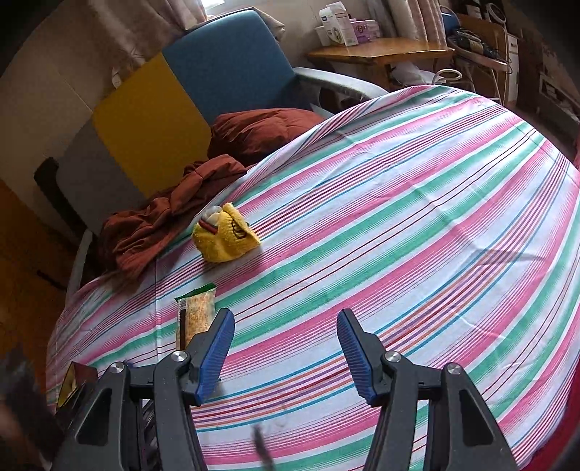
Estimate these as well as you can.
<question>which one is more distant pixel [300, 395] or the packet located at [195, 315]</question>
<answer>the packet located at [195, 315]</answer>
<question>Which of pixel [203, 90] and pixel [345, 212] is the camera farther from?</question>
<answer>pixel [203, 90]</answer>
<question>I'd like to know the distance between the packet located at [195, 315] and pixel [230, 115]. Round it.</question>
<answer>49 centimeters</answer>
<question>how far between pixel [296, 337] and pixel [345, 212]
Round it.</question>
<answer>14 centimeters</answer>
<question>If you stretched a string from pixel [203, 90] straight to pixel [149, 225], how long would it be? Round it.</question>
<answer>60 centimeters</answer>
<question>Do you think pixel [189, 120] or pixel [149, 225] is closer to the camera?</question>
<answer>pixel [149, 225]</answer>
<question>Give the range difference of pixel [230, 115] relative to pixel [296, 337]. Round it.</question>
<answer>29 centimeters</answer>
